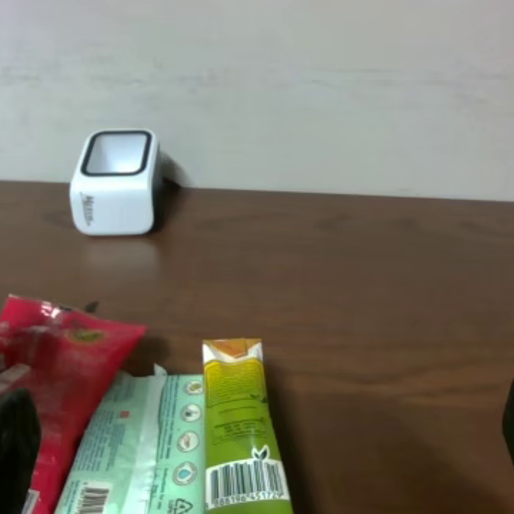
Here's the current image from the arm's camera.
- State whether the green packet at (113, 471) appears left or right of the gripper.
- left
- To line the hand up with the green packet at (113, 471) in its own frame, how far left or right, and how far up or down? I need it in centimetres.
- left 8.0 centimetres / down 13.5 centimetres
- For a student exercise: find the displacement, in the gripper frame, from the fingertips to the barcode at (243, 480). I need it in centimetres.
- left 0.9 centimetres / down 10.1 centimetres / forward 7.0 centimetres
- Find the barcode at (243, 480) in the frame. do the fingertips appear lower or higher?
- higher
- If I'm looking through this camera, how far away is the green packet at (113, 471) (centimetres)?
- 24.4 centimetres
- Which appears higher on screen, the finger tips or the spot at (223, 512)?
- the finger tips
